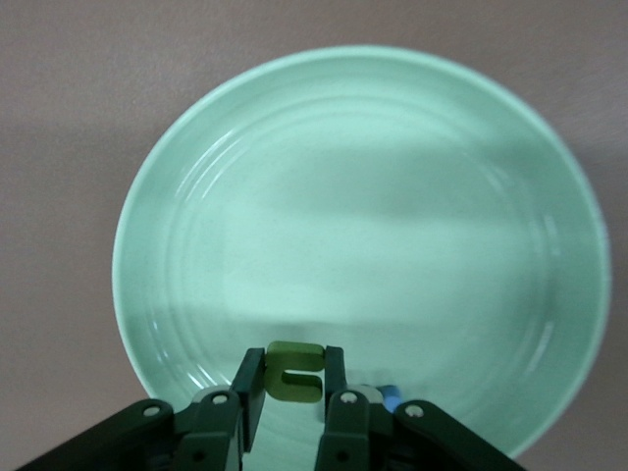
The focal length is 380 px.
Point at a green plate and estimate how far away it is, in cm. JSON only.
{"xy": [372, 196], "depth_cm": 16.5}
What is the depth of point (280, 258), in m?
0.17
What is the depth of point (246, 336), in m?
0.18
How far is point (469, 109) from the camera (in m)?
0.14
